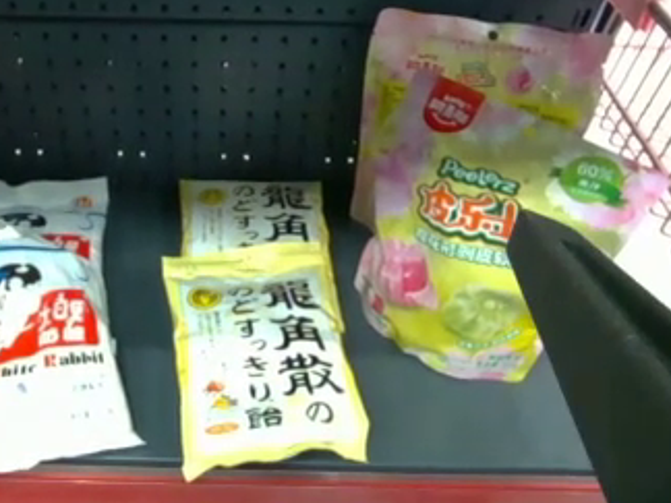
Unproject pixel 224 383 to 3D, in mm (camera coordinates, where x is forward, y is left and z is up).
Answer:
(453, 75, -89)

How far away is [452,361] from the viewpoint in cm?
50.8

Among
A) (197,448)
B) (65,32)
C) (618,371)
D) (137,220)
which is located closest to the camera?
(618,371)

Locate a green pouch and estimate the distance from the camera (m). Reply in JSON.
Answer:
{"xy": [475, 187], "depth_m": 0.442}

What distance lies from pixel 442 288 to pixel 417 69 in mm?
146

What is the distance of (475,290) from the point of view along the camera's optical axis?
0.469 metres

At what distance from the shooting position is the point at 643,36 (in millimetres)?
551

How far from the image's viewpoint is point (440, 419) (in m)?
0.490

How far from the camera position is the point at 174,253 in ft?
1.795

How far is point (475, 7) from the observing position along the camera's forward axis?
0.545 meters

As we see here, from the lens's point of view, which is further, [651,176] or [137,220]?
[137,220]

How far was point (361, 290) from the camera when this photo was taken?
54.6 centimetres

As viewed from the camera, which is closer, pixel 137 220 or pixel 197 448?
pixel 197 448

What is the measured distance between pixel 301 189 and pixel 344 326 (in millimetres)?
133

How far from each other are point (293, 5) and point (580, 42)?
0.201 m

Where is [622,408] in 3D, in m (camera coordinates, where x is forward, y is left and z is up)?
(0.109, -0.041, -0.023)

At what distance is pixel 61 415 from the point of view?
15.85 inches

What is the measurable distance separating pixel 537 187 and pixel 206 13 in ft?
0.882
